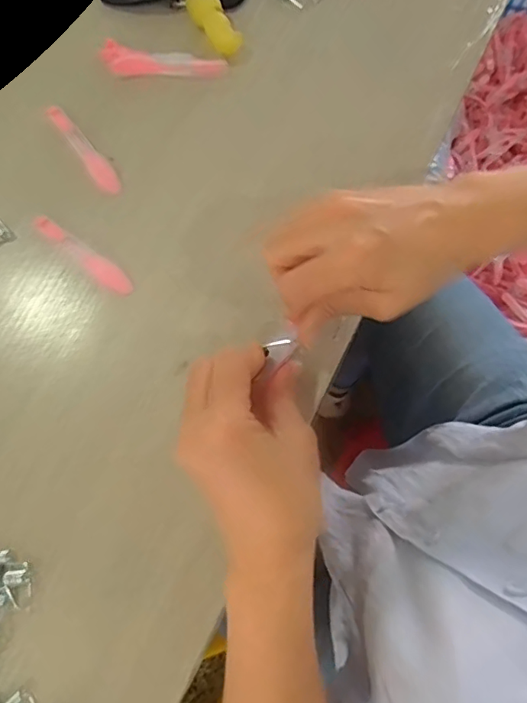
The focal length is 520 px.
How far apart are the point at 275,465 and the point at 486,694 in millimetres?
118

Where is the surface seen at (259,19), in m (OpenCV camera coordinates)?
(-0.003, -0.241, 0.376)

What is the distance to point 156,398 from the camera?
12.67 inches

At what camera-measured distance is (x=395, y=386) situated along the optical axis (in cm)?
55.1

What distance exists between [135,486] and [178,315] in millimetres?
109

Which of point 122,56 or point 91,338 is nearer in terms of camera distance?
point 91,338

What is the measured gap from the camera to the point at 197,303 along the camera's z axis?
0.34 metres

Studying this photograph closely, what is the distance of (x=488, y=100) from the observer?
855 mm

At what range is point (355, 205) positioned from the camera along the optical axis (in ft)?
0.82

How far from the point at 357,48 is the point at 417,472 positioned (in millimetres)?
320

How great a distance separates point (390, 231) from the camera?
0.808 feet

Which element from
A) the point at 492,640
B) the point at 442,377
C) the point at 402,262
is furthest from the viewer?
the point at 442,377

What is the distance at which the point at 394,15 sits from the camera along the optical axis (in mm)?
376

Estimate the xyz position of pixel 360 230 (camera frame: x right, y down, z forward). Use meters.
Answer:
(0.046, -0.057, 0.244)

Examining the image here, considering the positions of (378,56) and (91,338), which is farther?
(378,56)

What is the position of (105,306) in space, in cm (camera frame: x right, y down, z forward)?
(-10.3, -3.0, 33.6)

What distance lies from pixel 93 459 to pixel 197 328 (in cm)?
10.3

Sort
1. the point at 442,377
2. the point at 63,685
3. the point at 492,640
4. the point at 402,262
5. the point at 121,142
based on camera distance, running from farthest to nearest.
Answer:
the point at 442,377 > the point at 121,142 > the point at 63,685 > the point at 402,262 > the point at 492,640

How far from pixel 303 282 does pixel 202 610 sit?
0.20m

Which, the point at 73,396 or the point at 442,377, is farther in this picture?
the point at 442,377

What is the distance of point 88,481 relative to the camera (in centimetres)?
31.5

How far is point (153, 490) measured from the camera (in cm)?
31.1

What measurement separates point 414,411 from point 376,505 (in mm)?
159
